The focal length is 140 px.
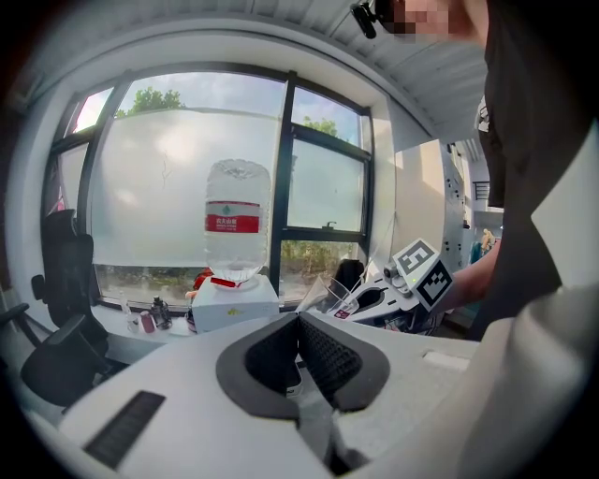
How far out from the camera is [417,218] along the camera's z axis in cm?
89.7

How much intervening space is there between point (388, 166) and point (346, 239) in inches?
33.10

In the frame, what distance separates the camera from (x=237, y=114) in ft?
2.87

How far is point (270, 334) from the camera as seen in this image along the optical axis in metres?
0.07

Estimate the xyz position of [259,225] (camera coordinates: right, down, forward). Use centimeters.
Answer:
(-13.5, -4.4, 48.8)

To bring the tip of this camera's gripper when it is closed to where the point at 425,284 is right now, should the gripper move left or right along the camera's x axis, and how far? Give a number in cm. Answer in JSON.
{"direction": "right", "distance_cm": 16.2}

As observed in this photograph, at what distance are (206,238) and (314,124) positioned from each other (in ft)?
4.39

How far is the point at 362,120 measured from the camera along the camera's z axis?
133.7cm

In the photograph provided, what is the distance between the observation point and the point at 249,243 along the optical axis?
47.0cm

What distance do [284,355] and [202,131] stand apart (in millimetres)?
1373

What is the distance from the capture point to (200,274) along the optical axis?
862 mm

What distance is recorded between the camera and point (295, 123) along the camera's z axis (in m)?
1.01

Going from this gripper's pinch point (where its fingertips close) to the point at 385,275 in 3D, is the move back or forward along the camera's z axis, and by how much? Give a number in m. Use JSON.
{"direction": "forward", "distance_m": 0.116}

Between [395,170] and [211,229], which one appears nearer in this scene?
[211,229]

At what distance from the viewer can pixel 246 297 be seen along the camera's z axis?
466mm

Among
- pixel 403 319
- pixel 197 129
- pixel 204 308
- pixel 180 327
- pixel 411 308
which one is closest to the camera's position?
pixel 411 308

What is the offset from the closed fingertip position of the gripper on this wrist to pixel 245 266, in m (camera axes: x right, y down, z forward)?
(-0.193, 0.046, 0.368)

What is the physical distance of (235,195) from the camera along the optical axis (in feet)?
1.40

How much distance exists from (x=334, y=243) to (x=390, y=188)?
752mm

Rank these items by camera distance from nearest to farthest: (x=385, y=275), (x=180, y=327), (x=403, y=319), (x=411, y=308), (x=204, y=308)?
(x=411, y=308)
(x=403, y=319)
(x=385, y=275)
(x=204, y=308)
(x=180, y=327)

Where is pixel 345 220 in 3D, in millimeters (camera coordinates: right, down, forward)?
(459, -173, 1304)

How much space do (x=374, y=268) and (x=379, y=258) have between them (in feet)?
0.38

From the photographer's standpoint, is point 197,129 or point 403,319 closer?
point 403,319

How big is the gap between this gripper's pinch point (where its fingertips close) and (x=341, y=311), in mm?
105

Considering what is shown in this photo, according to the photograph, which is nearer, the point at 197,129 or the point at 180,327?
the point at 180,327

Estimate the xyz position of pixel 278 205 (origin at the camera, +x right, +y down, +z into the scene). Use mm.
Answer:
(-142, -241, 1004)

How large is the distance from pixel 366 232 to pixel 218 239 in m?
1.32
